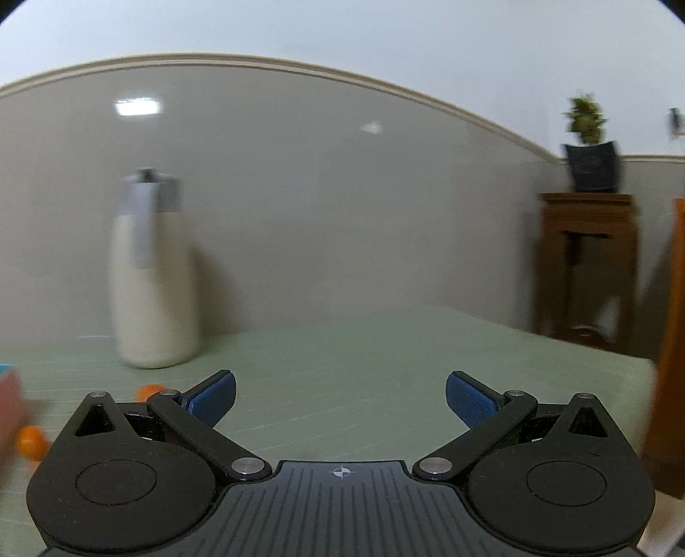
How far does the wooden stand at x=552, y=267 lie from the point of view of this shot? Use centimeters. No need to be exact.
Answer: 83cm.
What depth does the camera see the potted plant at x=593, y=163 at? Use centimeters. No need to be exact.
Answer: 68cm.
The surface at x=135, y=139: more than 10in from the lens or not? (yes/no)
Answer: Yes.
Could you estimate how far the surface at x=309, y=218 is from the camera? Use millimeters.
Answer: 610mm.
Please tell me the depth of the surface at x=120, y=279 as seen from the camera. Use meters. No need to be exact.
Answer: 0.35m.
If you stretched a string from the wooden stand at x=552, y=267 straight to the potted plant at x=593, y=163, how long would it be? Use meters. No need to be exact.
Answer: 0.36m.
